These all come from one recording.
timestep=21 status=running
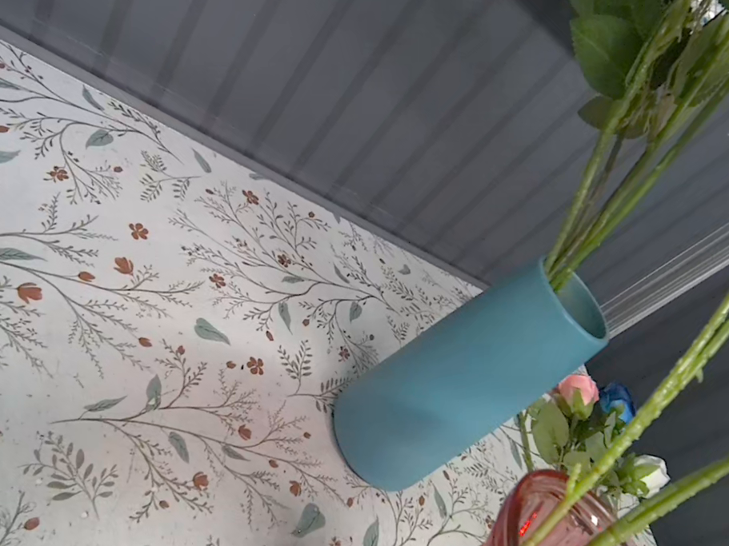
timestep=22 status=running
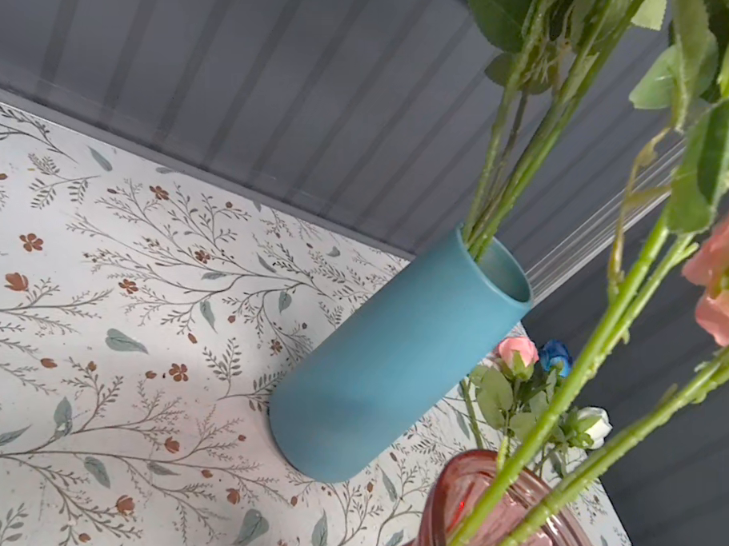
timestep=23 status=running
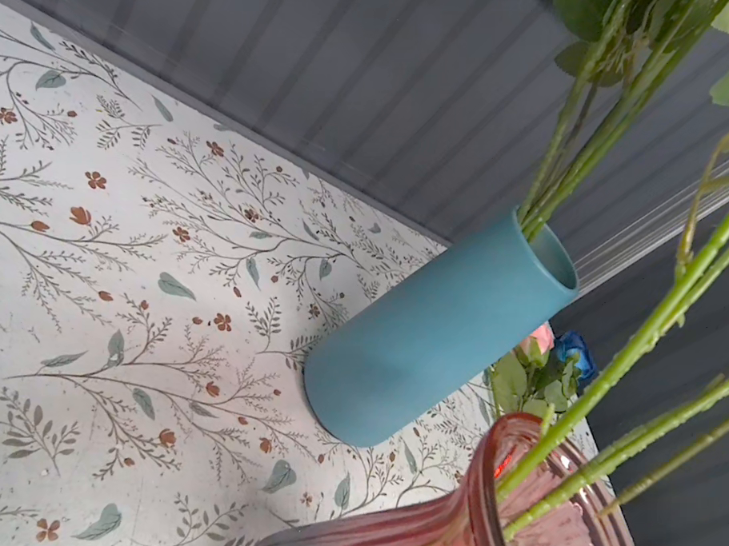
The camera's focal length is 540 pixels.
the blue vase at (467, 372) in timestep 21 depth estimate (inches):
14.7
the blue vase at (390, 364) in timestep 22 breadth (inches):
3.2
